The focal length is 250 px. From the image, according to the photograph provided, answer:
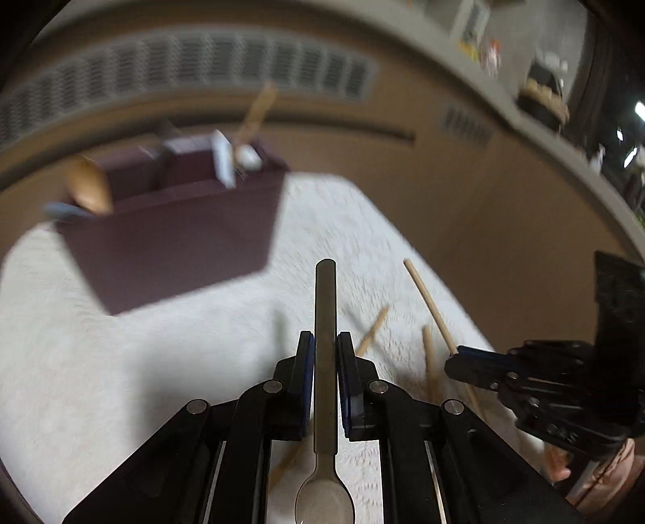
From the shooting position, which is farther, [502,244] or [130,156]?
[502,244]

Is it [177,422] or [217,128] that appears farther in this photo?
[217,128]

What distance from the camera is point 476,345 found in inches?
10.02

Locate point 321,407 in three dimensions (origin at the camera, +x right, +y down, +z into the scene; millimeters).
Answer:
(-1, 54, 89)

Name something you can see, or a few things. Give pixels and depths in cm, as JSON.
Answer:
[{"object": "metal spoon", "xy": [325, 363], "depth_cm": 10.3}]

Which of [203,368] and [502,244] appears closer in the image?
[203,368]

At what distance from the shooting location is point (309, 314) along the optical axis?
9.08 inches

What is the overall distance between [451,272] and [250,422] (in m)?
0.968

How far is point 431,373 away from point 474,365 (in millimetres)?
84

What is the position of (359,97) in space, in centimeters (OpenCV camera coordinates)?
(5.5, -26.9, 30.9)

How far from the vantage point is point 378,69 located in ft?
0.912

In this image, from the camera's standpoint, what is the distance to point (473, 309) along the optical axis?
80.2 cm

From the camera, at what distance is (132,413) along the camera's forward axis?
123 millimetres

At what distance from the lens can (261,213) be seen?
19.3 cm

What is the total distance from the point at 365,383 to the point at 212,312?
16.8 centimetres

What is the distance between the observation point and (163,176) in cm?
18.0

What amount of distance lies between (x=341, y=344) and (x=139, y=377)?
16.7 cm

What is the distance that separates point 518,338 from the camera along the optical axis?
63.1cm
